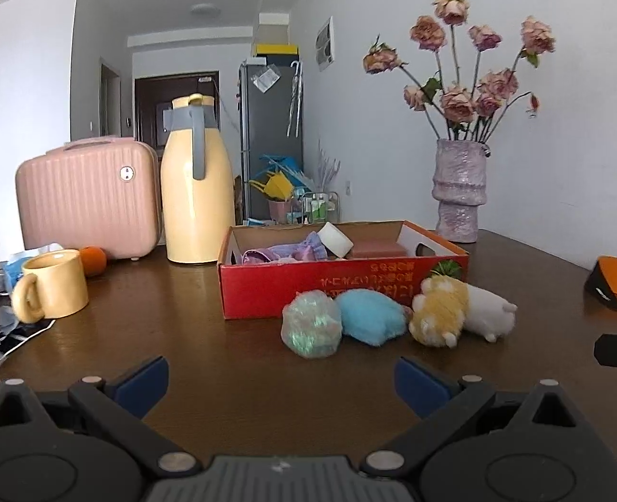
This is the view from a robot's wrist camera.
Which would the camera see as farther away: point (366, 317) or point (167, 282)? point (167, 282)
Which lies at the greater depth: point (163, 283) or point (525, 100)? point (525, 100)
Camera distance of point (340, 221) (mm)? 2343
Is the gap between the camera and point (282, 16) smaller than 2000 mm? (Y/N) N.
How far from the camera would you say point (62, 56) is (mm)? 2019
